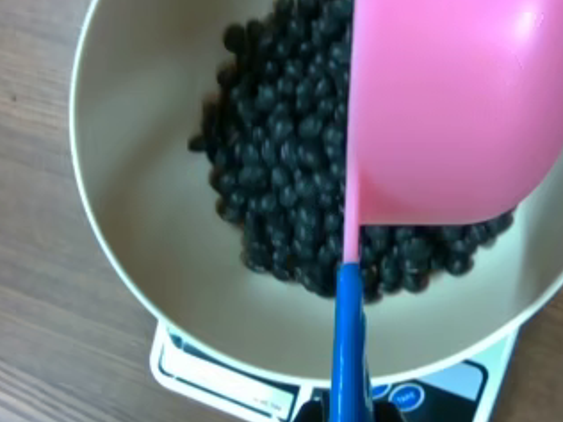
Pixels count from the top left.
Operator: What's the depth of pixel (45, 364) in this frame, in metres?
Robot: 0.313
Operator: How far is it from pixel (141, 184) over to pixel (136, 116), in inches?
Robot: 0.9
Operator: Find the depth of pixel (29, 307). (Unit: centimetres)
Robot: 31.7
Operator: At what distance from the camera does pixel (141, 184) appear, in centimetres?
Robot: 20.8
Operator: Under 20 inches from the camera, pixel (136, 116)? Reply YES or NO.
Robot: YES
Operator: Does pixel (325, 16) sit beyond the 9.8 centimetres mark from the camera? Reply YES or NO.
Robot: YES
